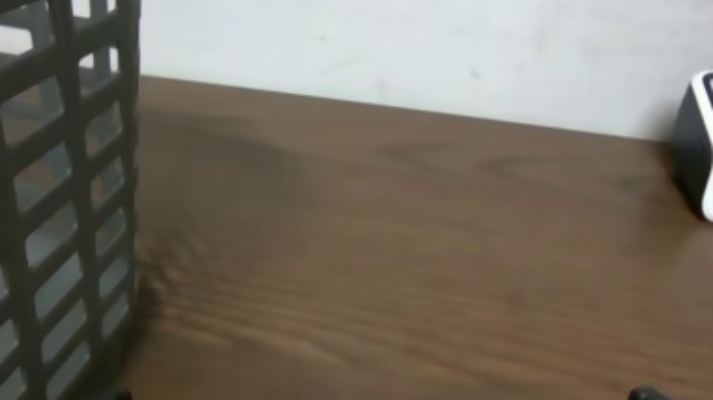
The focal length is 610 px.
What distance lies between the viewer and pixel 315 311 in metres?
0.359

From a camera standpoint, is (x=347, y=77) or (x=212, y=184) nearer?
(x=212, y=184)

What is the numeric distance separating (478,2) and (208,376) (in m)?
0.417

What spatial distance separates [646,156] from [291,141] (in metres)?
0.334

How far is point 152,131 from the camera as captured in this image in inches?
21.26

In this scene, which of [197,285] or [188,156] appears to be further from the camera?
[188,156]

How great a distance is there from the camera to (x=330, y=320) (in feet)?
1.159

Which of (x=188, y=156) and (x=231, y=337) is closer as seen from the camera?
(x=231, y=337)

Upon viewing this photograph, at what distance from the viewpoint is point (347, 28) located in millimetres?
598

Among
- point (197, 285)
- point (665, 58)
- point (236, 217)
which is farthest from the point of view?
point (665, 58)

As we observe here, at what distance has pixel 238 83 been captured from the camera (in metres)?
0.647

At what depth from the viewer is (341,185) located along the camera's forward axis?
48.3 centimetres

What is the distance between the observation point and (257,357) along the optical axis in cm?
32.6

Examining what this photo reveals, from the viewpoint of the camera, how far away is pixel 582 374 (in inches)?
12.99

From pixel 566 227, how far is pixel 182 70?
42.3 centimetres

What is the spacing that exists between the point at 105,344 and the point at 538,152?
1.354 ft

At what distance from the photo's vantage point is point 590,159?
1.812ft

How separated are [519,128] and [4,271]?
0.506 meters

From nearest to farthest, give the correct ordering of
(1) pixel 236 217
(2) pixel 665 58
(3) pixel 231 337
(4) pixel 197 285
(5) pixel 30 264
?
(5) pixel 30 264, (3) pixel 231 337, (4) pixel 197 285, (1) pixel 236 217, (2) pixel 665 58

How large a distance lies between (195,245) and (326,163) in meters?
0.148

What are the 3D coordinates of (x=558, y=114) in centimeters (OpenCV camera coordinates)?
(20.4, -8.6, 60.8)

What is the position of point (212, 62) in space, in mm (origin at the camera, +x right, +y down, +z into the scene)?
(-150, -143, 639)

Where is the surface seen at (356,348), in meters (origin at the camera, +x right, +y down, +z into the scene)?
(0.000, 0.082, 0.336)
